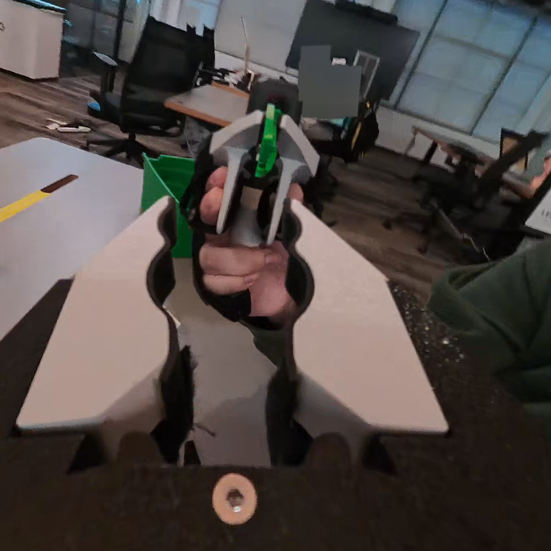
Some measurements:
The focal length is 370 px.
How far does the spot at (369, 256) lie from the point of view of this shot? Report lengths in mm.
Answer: 2755mm
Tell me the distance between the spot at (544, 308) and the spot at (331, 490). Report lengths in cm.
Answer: 37.0cm
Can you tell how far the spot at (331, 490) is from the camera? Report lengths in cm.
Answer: 5.5cm
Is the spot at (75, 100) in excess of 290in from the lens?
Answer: no
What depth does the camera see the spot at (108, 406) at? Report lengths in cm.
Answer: 6.4cm
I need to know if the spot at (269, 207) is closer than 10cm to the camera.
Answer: no
